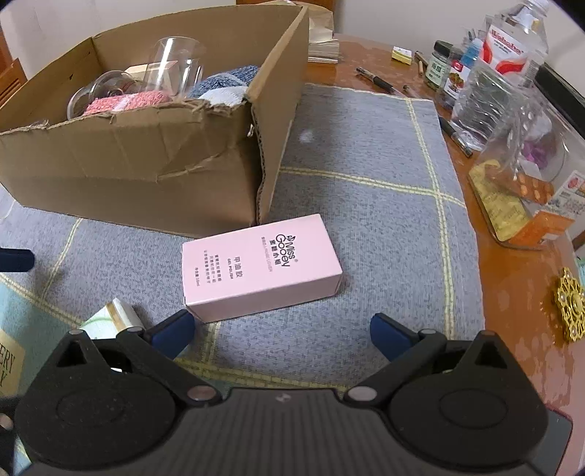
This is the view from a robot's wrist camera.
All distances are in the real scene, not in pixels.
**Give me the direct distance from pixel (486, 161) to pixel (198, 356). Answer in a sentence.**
The distance is about 0.298 meters.

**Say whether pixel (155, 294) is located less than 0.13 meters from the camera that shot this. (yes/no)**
no

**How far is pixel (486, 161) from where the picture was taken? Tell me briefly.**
Somewhere near 0.204 meters.

